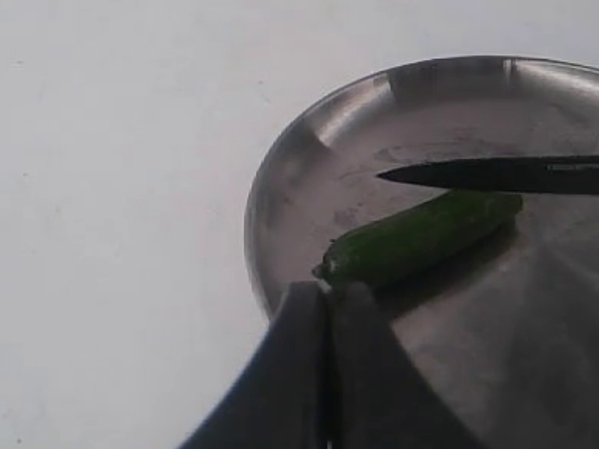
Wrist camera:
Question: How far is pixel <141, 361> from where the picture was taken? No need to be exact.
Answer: around 28 cm

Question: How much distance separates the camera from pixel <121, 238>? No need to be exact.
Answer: around 33 cm

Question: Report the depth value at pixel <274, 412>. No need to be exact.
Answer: around 8 cm

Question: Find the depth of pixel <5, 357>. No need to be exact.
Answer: around 28 cm

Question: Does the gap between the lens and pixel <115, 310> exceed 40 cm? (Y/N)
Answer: N

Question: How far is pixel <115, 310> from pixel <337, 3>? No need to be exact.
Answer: around 28 cm

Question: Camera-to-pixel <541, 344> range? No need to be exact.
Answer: around 29 cm

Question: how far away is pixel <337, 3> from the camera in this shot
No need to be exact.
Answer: around 49 cm

